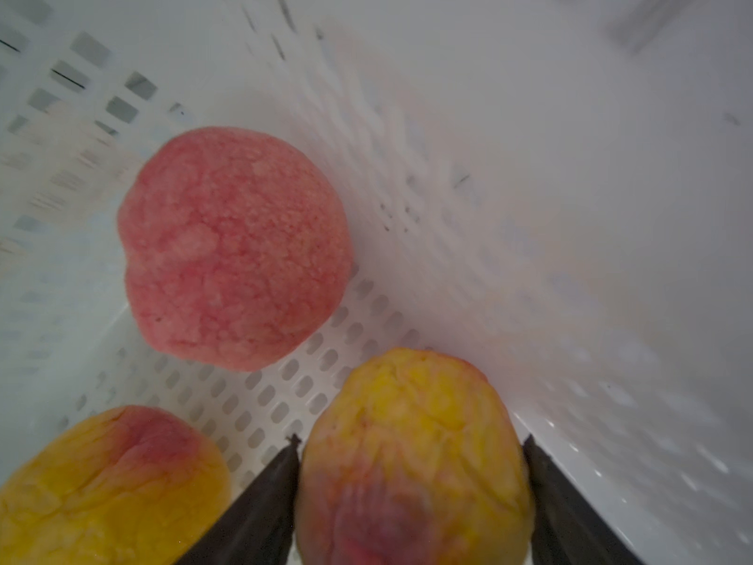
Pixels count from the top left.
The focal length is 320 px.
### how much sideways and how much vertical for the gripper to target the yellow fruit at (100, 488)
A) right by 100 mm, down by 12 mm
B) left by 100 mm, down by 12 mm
B

